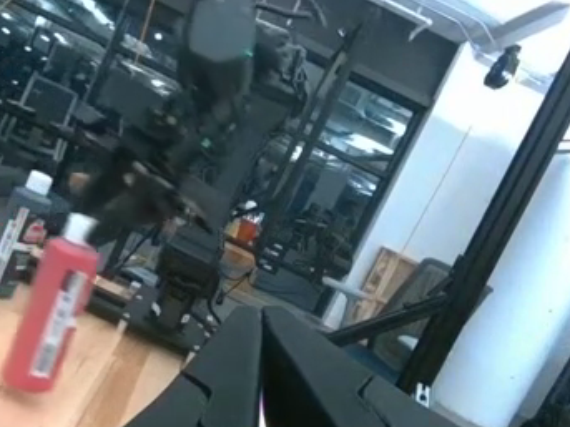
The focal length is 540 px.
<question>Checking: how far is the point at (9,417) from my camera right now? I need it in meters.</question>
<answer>0.422 m</answer>
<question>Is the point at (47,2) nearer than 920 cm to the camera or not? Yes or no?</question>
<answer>Yes</answer>
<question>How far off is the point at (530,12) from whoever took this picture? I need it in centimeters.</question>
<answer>387.4 cm</answer>
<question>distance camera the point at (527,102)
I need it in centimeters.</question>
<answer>431.0 cm</answer>
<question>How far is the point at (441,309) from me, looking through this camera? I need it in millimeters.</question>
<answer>785 mm</answer>
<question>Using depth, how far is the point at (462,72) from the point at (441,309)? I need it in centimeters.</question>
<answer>394.7 cm</answer>
